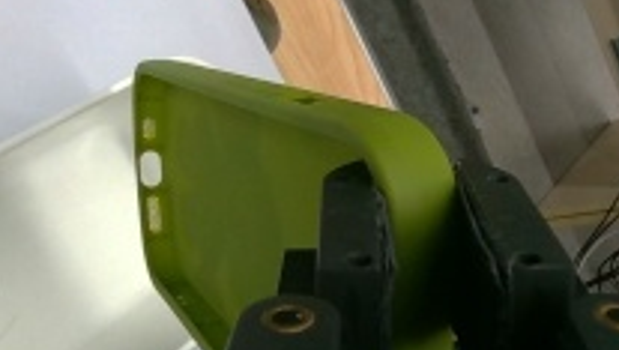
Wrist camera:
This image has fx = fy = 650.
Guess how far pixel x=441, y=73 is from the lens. 151.1 centimeters.
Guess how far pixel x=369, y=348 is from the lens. 7.5 centimeters.
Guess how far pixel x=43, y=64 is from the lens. 32.4 centimeters.
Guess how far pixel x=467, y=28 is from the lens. 160.6 centimeters.
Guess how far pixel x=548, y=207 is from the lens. 158.8 centimeters.
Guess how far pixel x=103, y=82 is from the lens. 34.0 centimeters.
